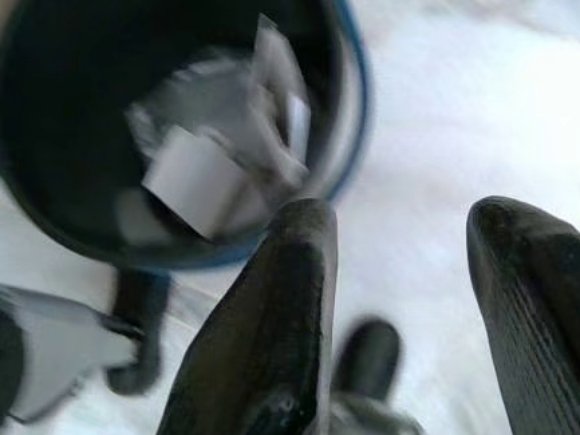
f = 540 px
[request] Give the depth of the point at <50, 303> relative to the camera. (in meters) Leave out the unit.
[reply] 0.45
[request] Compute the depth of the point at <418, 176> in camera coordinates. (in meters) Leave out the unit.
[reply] 0.65
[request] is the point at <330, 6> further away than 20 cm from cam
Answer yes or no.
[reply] yes
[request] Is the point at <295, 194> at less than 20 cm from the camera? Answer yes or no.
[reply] no
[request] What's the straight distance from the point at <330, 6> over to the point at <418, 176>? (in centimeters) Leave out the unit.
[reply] 29
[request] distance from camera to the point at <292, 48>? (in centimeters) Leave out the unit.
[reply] 47
